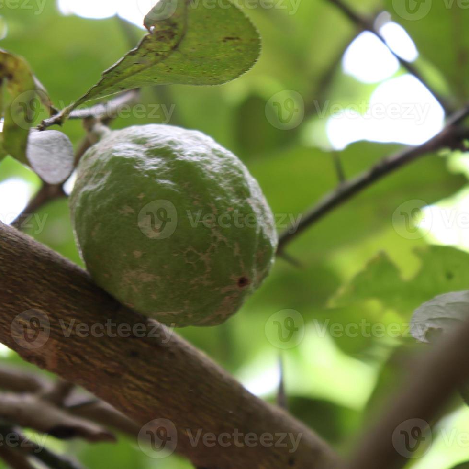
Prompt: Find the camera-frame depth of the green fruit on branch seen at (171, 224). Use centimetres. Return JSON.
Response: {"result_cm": 24.4}

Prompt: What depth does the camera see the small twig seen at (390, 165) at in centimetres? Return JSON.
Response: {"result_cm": 33.1}

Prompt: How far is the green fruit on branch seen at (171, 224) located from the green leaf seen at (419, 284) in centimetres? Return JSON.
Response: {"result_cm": 11.2}

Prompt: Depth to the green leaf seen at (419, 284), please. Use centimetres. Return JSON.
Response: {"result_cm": 32.6}

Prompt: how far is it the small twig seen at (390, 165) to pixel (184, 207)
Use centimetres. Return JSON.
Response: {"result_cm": 10.6}

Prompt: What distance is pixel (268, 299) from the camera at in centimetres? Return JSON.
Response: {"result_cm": 40.0}

